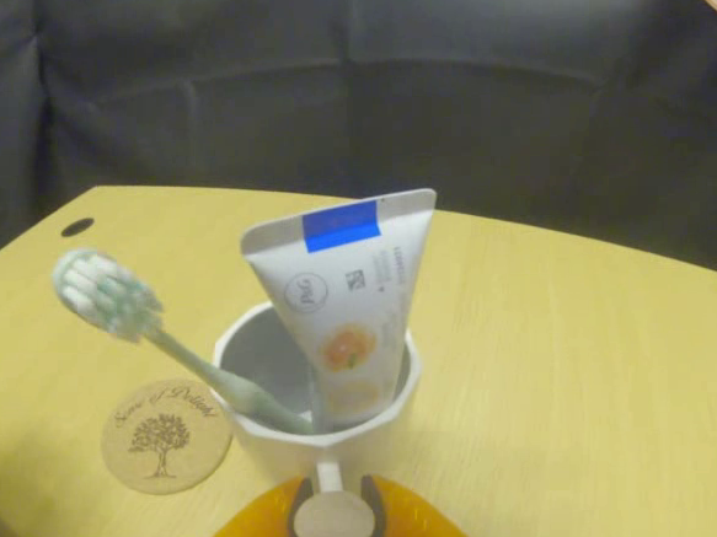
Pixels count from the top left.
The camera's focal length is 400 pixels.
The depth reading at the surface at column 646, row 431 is 197 mm.
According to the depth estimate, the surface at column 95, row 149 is 706 mm from the camera.
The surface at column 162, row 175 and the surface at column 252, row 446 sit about 734 mm from each other.
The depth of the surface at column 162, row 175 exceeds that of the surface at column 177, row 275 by 339 mm.
